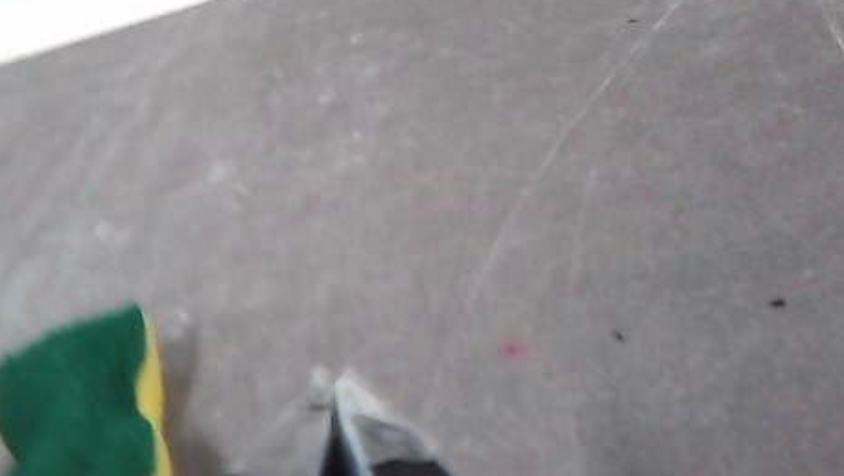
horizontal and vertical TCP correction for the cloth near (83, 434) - left 3.5 inches, down 3.9 inches
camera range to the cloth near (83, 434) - 11.6 inches
